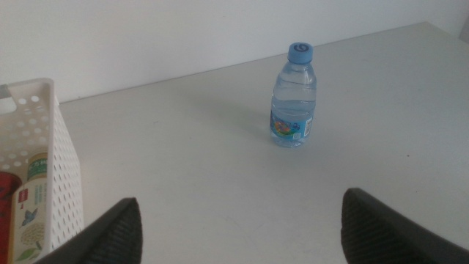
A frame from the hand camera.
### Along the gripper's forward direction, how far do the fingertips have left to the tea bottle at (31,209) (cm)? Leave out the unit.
21.9

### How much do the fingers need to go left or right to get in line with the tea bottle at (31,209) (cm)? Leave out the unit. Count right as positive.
-23.2

